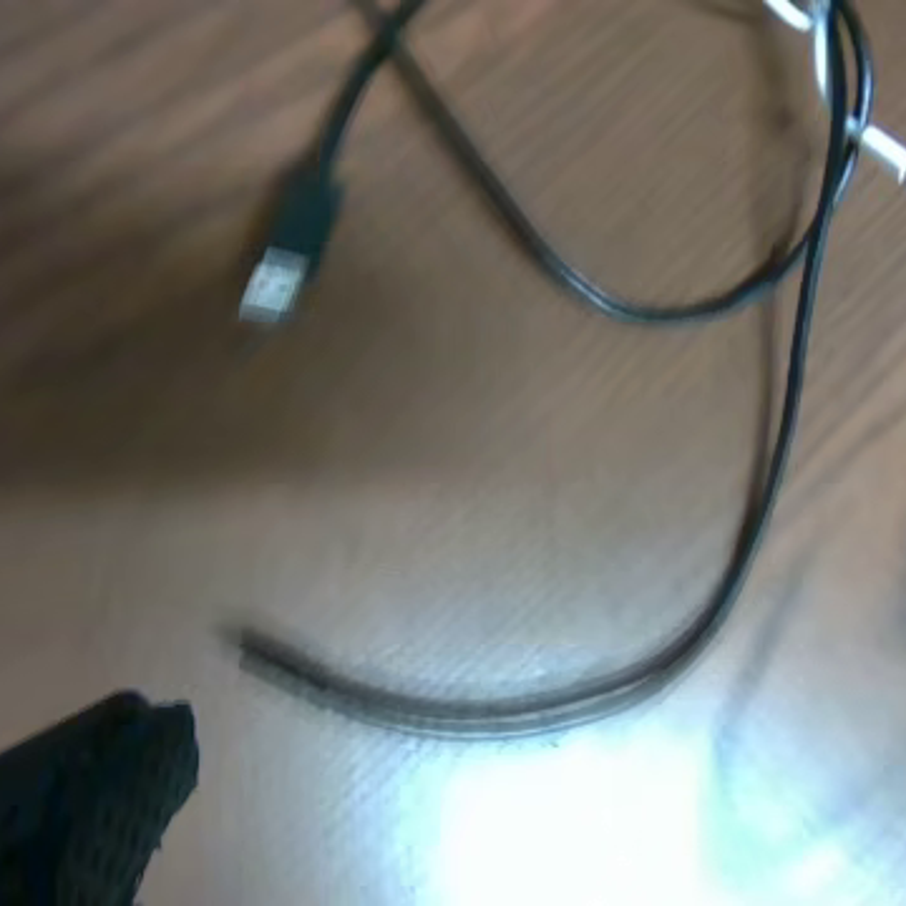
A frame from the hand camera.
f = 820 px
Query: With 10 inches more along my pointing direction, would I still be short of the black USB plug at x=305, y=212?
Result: No.
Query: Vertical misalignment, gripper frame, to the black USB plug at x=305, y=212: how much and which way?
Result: 1.3 inches up.
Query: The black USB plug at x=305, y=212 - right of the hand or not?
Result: No.
